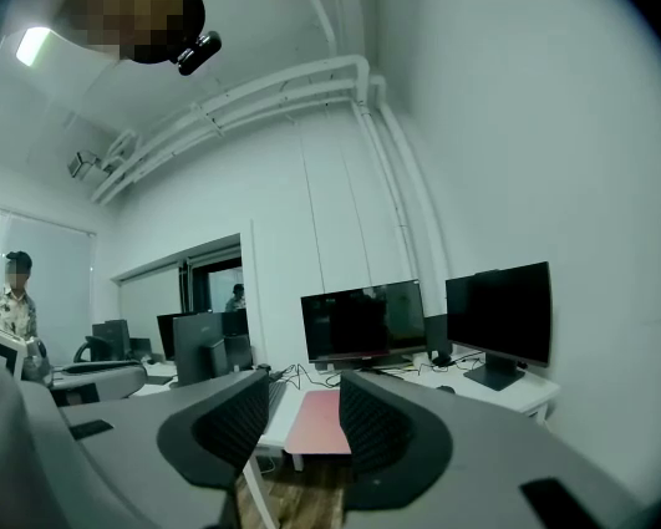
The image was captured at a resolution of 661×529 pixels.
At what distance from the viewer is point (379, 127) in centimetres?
137.4

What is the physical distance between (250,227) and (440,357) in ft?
4.904

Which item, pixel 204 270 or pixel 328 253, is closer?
pixel 328 253

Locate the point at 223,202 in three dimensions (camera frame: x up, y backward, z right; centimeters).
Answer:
(53.9, -139.2, -88.6)

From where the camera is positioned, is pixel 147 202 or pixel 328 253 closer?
pixel 328 253

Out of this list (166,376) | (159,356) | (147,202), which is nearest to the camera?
(166,376)

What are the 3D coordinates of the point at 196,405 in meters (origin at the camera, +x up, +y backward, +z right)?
(-0.054, -0.049, -0.050)

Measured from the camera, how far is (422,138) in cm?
132.0

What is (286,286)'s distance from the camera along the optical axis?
1.220 m

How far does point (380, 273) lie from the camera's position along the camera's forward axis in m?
1.180

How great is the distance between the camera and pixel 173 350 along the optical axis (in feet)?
3.380

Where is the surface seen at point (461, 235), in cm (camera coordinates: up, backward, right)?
(19.8, -114.5, 87.4)

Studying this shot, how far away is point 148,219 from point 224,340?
168.7 centimetres

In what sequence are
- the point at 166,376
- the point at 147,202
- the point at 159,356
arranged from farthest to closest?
1. the point at 147,202
2. the point at 159,356
3. the point at 166,376

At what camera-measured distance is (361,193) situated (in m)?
1.281

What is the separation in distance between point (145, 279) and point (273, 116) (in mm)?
2250

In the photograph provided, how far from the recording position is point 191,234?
1378 mm

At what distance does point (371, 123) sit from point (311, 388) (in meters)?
1.841

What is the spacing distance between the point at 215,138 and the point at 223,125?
0.387m

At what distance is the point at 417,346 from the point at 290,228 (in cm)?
106.5

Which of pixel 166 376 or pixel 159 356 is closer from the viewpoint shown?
pixel 166 376

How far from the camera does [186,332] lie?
0.546 m

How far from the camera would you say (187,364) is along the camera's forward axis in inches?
20.20
